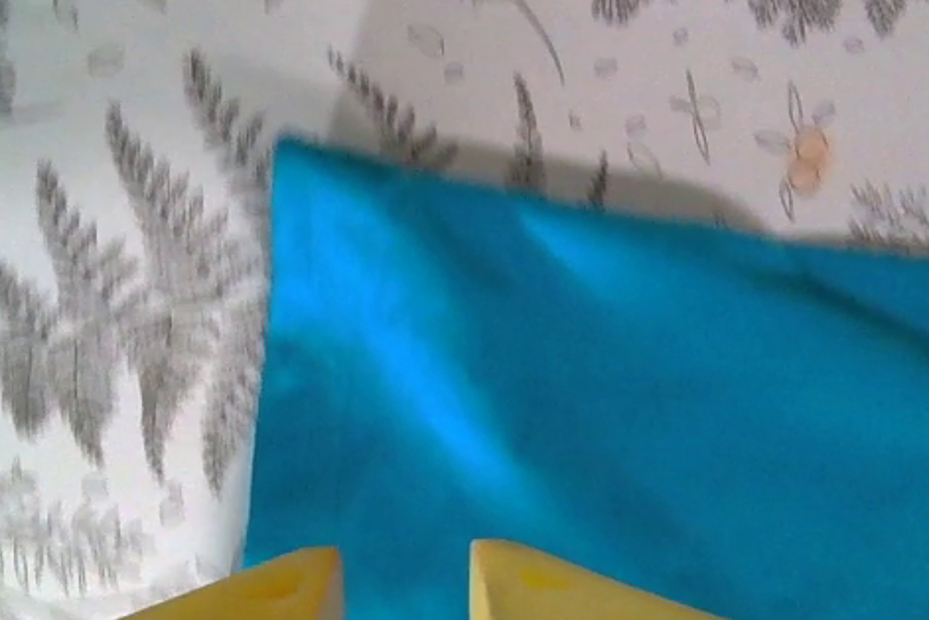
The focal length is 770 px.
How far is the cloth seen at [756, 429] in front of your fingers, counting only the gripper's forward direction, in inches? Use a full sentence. Counting only the direction the gripper points, the cloth seen at [756, 429] is ahead of the jaw tips by 3.5 inches.
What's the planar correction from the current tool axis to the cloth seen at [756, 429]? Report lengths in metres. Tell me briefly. Shift 0.089 metres to the right and 0.041 metres down.
